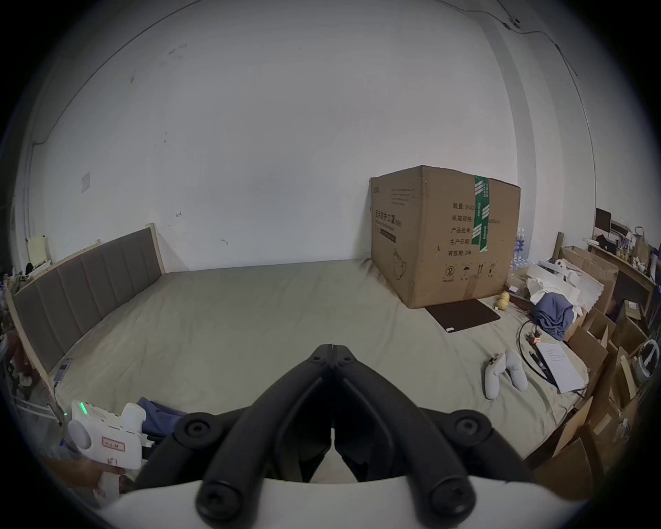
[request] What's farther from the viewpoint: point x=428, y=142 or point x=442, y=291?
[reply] Point x=428, y=142.
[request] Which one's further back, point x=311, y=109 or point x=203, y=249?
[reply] Point x=203, y=249.
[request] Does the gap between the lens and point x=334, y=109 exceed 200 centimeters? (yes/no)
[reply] No.
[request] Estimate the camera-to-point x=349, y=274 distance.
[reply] 97.9 centimeters.
